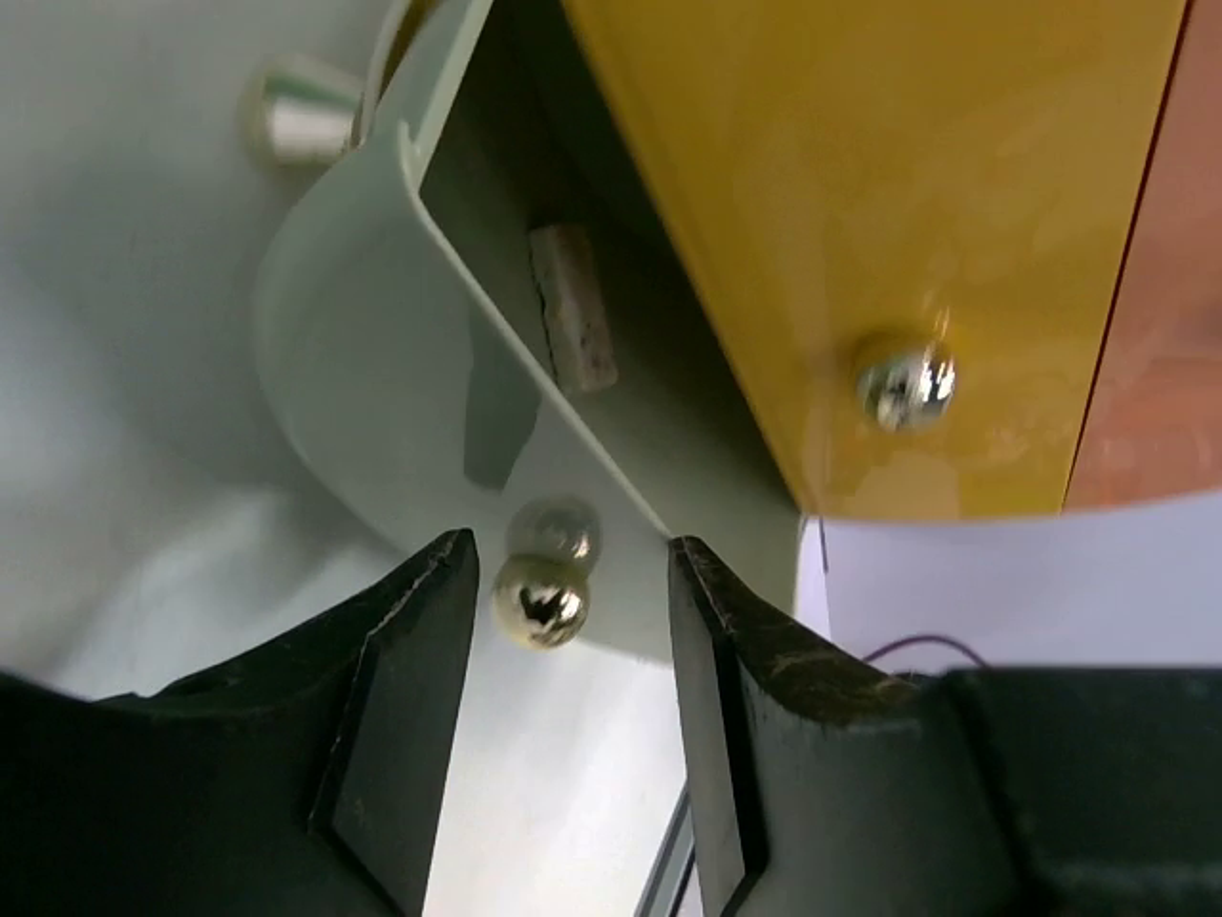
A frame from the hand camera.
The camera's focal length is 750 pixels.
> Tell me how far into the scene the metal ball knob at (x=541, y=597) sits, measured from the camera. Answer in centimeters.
15.8 cm
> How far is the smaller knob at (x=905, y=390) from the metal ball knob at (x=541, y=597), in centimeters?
9.4 cm
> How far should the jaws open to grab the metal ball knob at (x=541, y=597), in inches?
0.8 in
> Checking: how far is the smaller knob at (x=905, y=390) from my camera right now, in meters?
0.170 m
